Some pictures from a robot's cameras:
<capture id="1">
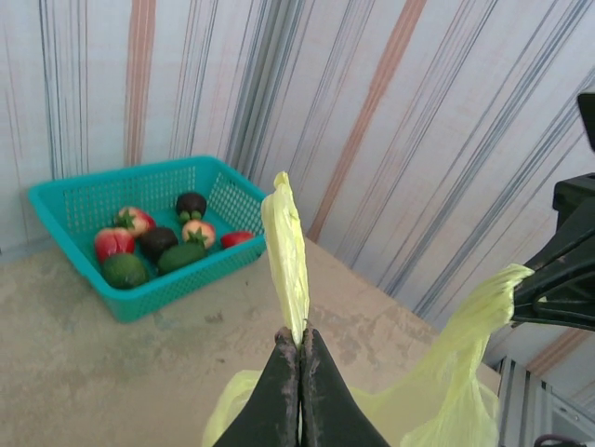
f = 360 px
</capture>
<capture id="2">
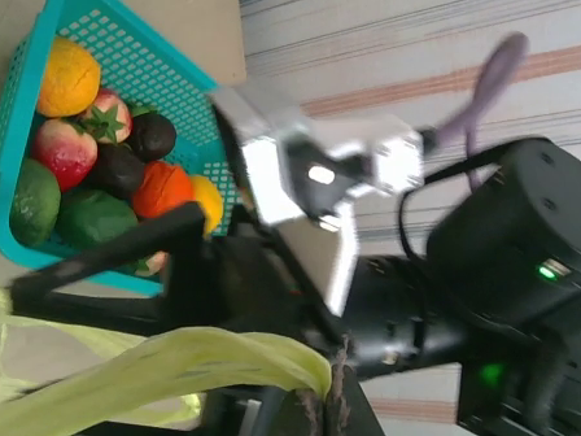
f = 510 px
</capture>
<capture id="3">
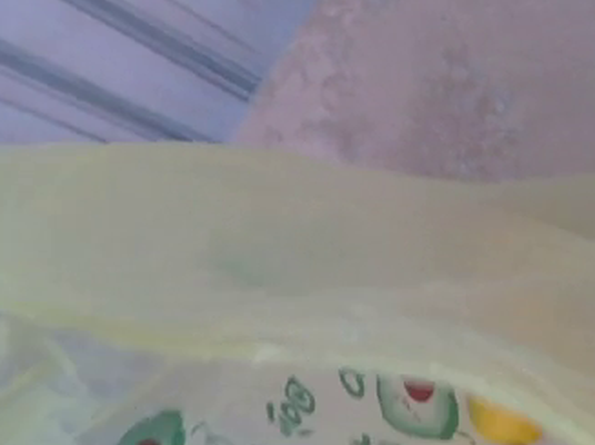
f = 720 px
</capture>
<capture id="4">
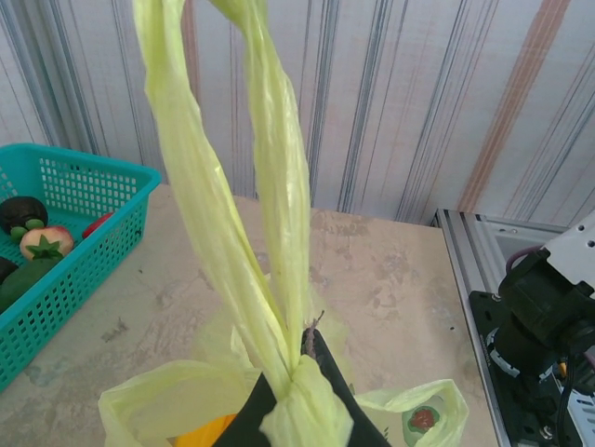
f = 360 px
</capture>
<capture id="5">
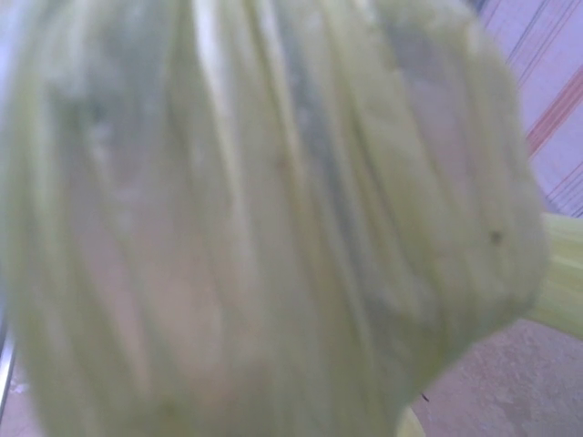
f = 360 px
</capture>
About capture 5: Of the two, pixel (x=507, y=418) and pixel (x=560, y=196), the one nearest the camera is pixel (x=507, y=418).
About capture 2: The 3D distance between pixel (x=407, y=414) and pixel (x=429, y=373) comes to 8.5 cm.
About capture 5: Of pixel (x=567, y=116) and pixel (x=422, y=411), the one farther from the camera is pixel (x=567, y=116).
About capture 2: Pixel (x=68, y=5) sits 46.6 cm from the camera.
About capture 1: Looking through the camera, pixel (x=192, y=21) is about 61.6 cm away.
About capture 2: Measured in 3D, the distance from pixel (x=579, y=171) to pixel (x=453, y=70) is 62.1 cm.
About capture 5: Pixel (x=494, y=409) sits 35.8 cm from the camera.
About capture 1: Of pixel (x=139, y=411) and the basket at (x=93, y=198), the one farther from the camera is the basket at (x=93, y=198).
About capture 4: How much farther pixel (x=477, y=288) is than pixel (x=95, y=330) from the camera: 10.8 cm.
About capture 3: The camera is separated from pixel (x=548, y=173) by 41.4 cm.
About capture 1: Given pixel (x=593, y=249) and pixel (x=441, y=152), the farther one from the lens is pixel (x=441, y=152).
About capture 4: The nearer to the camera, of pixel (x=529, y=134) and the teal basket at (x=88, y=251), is the teal basket at (x=88, y=251).
